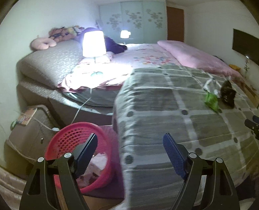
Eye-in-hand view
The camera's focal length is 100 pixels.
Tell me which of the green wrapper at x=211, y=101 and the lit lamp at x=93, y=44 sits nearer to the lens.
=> green wrapper
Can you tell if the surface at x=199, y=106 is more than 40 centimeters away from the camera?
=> No
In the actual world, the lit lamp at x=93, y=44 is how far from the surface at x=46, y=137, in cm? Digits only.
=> 78.4
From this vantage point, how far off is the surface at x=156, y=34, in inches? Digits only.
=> 109.9
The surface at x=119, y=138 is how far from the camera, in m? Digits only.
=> 0.197
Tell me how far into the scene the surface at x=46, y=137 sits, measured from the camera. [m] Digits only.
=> 0.587
